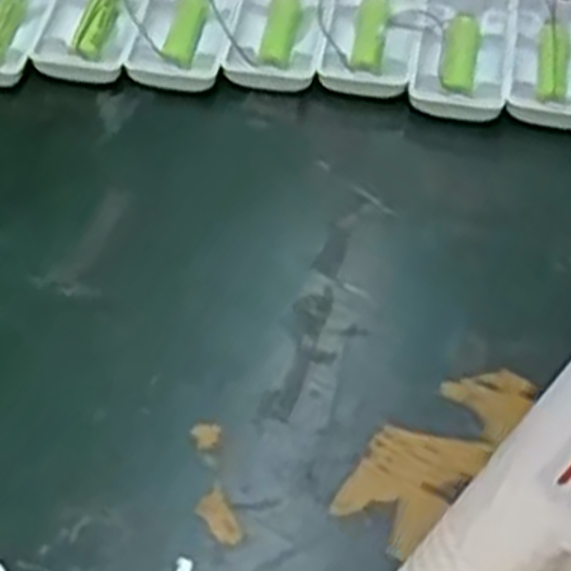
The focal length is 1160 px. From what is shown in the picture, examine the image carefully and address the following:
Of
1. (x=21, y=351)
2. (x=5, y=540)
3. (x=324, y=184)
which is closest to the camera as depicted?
(x=5, y=540)

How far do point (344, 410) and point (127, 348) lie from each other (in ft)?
0.292

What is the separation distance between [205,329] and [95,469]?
73 mm

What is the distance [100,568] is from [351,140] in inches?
9.06

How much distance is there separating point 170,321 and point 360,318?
7.7 centimetres

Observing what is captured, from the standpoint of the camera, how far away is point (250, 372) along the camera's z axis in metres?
0.459

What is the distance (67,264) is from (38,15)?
0.156m

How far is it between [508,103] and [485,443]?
0.175 m

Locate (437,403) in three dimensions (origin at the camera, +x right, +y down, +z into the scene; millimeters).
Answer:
(59, 45, 451)

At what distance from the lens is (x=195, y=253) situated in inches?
19.55

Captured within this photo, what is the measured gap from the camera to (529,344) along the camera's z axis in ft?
1.531

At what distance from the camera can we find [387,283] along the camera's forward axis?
48.4 centimetres

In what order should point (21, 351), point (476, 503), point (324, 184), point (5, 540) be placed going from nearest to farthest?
point (476, 503), point (5, 540), point (21, 351), point (324, 184)

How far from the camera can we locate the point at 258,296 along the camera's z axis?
1.582 ft

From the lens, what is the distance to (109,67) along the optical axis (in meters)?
0.544

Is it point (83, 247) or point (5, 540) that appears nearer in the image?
point (5, 540)

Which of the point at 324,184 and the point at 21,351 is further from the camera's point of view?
the point at 324,184

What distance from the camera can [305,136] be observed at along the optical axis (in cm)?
54.4

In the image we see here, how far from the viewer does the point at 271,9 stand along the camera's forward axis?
56.8cm

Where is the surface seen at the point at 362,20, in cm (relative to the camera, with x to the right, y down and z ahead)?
(3.8, -13.2, 56.8)

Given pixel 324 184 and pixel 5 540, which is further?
pixel 324 184

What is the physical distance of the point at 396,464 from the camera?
0.434 metres

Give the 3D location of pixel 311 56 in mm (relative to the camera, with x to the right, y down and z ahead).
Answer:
(12, -110, 549)
